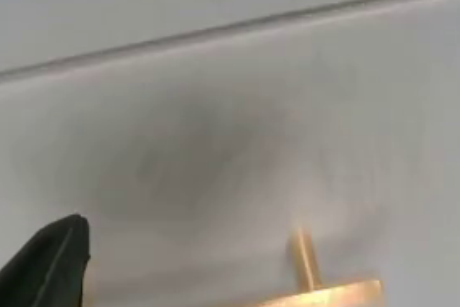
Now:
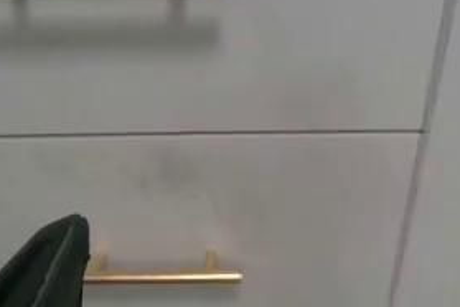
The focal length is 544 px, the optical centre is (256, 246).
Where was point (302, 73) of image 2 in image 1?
out of view
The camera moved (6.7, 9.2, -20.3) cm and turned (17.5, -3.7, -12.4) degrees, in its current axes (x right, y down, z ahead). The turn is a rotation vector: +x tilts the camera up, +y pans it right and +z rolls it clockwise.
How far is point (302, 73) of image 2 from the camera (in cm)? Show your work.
Same point in image 1: out of view, so can't triangulate
Depth ≈ 35.5 cm
